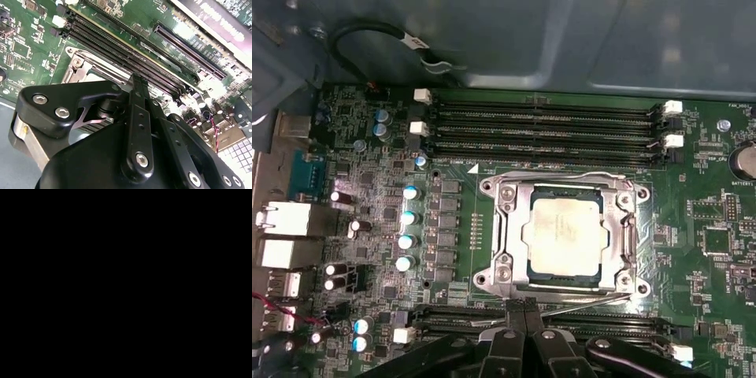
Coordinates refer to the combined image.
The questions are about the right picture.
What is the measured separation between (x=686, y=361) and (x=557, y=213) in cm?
10.3

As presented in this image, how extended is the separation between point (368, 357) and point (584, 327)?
0.12 metres

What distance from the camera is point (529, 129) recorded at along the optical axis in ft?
0.63

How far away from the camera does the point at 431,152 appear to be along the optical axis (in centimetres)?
18.2

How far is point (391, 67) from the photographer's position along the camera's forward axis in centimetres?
18.2

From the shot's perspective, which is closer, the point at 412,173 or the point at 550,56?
the point at 550,56

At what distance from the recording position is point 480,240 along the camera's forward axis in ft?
0.61

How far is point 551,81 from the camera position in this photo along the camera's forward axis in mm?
190

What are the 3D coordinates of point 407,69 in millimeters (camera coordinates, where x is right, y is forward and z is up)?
(-56, 184, 73)

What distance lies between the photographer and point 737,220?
18.7 centimetres

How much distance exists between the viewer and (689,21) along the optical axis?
0.434ft

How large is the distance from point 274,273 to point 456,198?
0.11 m

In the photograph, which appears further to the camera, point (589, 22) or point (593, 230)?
point (593, 230)

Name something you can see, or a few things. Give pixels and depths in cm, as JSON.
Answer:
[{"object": "capacitor tops", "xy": [411, 217], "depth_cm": 18.0}, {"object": "cpu", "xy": [566, 234], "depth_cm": 17.8}]

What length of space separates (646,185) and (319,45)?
19.6cm

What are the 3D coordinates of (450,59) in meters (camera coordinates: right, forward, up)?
(-0.029, 0.177, 0.075)

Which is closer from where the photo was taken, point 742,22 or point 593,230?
point 742,22

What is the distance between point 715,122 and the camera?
0.20m
